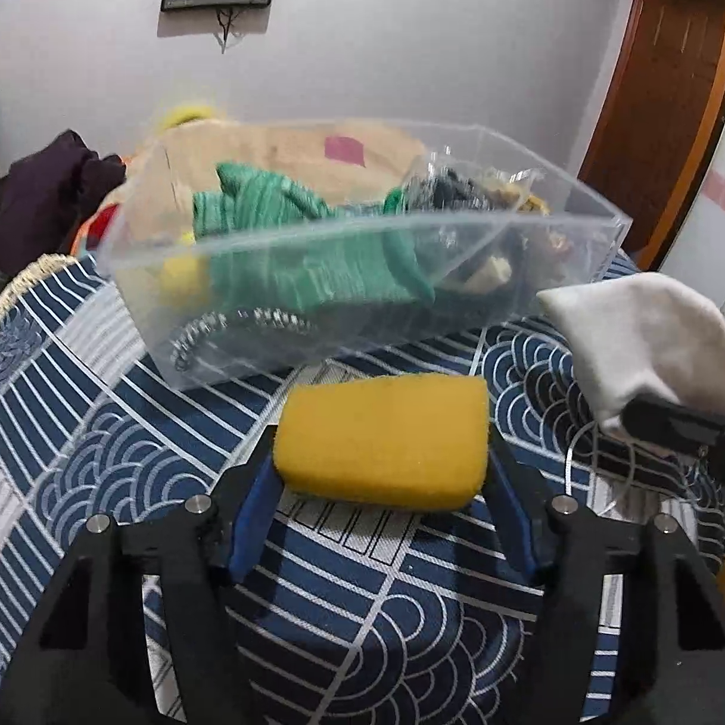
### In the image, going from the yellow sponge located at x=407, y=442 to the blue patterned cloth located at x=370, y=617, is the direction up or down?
Down.

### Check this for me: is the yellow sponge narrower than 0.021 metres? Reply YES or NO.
NO.

